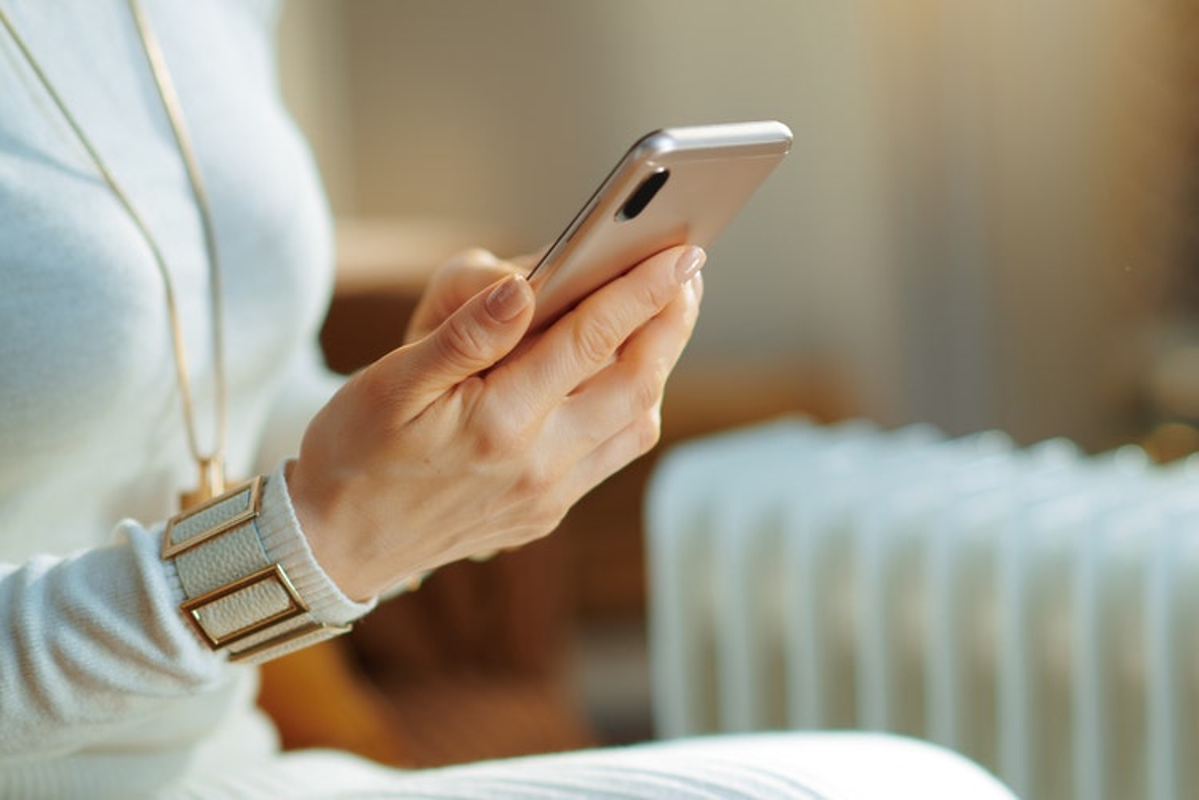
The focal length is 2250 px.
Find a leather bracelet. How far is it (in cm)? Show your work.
Location: (239, 581)
Endpoints: (195, 508), (282, 653)
Size in pixels = sqrt((282 - 195)**2 + (653 - 508)**2) = 169 px
Physical size ~ 6.1 cm
Depth = focal length * physical size / size in pixels = 2250 * 6.1 / 169 = 81.2 cm
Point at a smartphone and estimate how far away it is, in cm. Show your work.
Location: (657, 207)
Endpoints: (536, 290), (782, 124)
Size in pixels = sqrt((782 - 536)**2 + (290 - 124)**2) = 297 px
Physical size ~ 10.6 cm
Depth = focal length * physical size / size in pixels = 2250 * 10.6 / 297 = 80.3 cm
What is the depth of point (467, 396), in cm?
79.6
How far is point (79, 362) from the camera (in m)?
0.88
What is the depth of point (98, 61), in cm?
95.4
